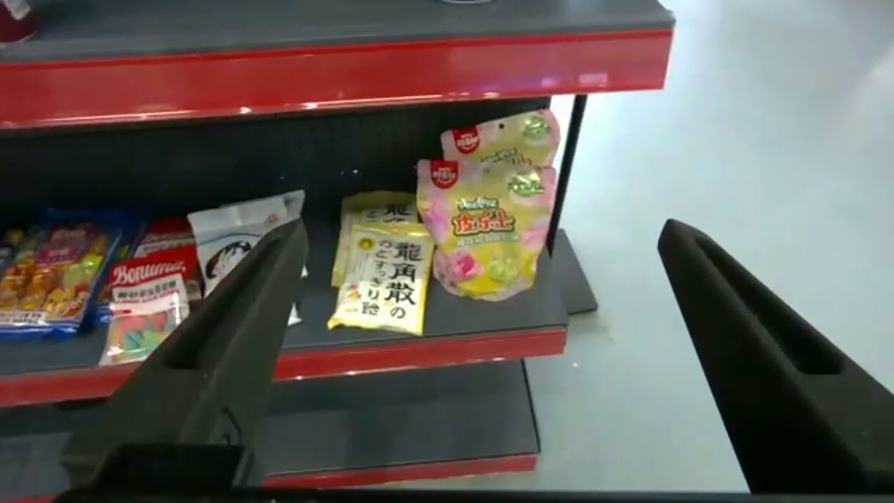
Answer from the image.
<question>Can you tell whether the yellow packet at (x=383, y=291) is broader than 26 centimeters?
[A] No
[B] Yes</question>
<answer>[A]</answer>
